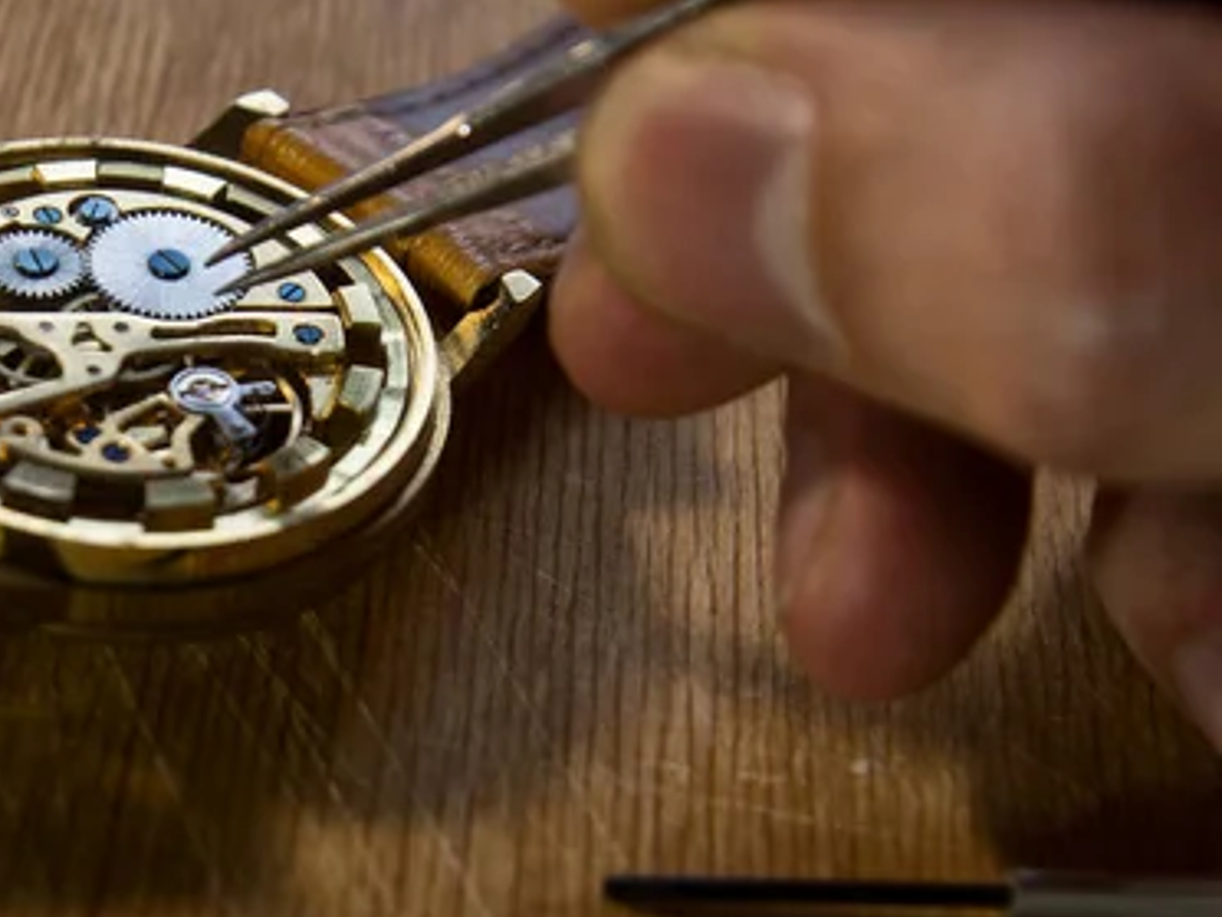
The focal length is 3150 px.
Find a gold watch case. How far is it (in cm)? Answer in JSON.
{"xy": [119, 386], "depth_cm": 15.8}
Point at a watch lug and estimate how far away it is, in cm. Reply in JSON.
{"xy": [491, 327], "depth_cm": 16.8}
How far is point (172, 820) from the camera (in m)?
0.152
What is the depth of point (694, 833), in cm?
15.5
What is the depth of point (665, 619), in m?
0.164
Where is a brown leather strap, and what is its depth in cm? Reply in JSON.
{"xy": [399, 126], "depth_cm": 18.2}
